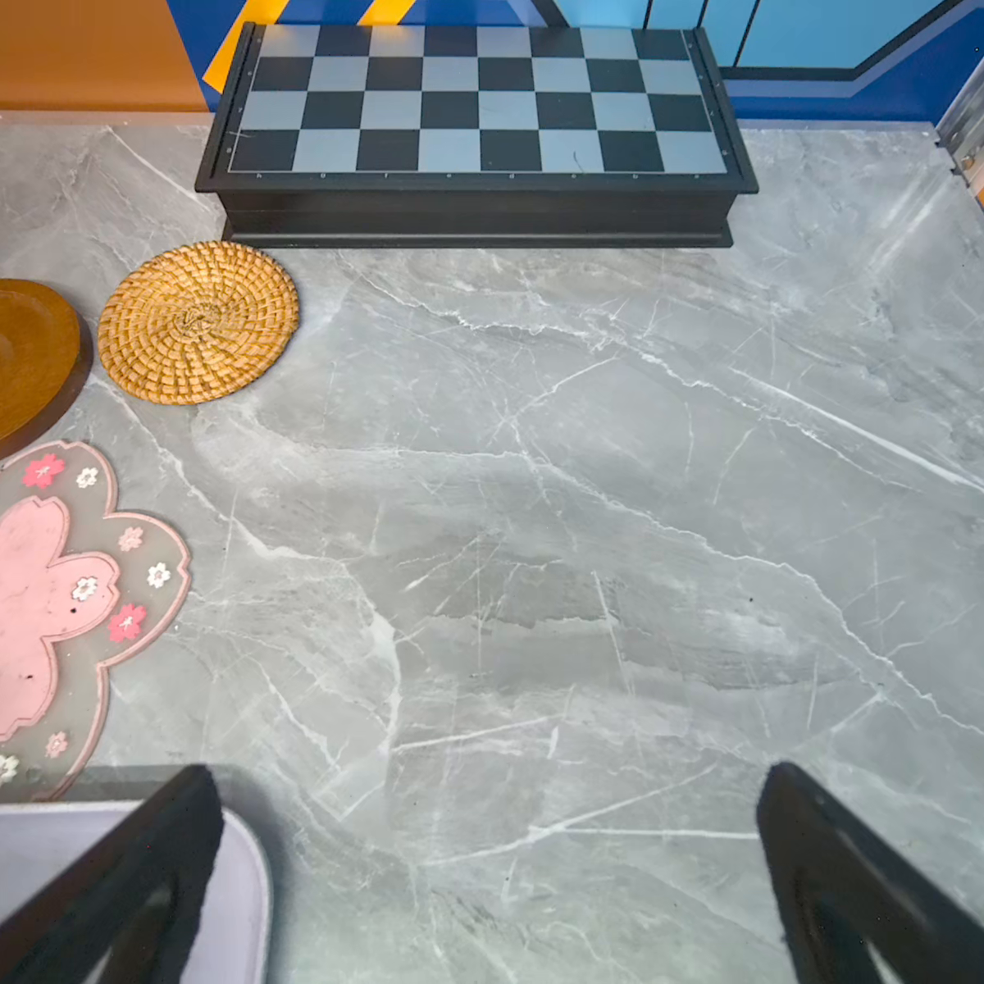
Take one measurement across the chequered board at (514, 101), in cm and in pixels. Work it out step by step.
Physical span: about 29.7 cm
Opposite edges: (235, 99), (712, 103)
Span in the image = sqrt((712 - 235)^2 + (103 - 99)^2) = 477 px
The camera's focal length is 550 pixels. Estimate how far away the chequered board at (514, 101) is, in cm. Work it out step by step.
Distance from the camera = focal length * physical span / span in the image = 550 * 29.7 / 477 = 34.2 cm
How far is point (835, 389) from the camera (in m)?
0.303
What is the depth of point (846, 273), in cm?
34.0
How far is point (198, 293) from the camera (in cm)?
31.6
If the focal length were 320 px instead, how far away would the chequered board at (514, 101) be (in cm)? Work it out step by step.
Distance from the camera = focal length * physical span / span in the image = 320 * 29.7 / 477 = 19.9 cm
